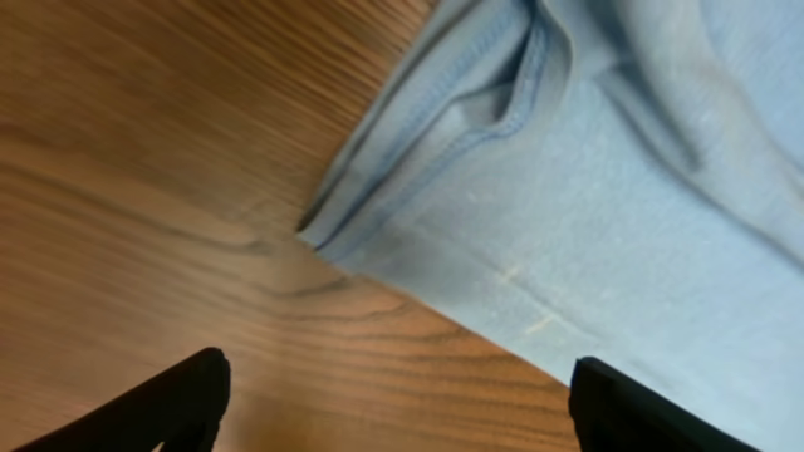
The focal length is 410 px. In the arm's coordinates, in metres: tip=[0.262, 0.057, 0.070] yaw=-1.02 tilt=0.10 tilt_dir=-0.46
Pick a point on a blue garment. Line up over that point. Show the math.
Blue garment: pixel (562, 186)
Where the gripper would land: (384, 230)
Error right in the picture ≈ 0.074 m
Error up in the picture ≈ 0.019 m
Picture right, in the arm's axes = (cos(yaw), sin(yaw)) = (cos(-1.02), sin(-1.02)) = (0.523, -0.852)
Picture up, in the arm's axes = (-sin(yaw), cos(yaw)) = (0.852, 0.523)
Move = error right × picture right + error up × picture up = 0.074 × (0.523, -0.852) + 0.019 × (0.852, 0.523) = (0.055, -0.053) m
Target = tip + move = (0.262, 0.057) + (0.055, -0.053) = (0.317, 0.004) m
Length of the move = √(0.055² + (-0.053)²) = 0.076 m
Already lined up (within 0.02 m)? 0.076 ≥ 0.02, so no
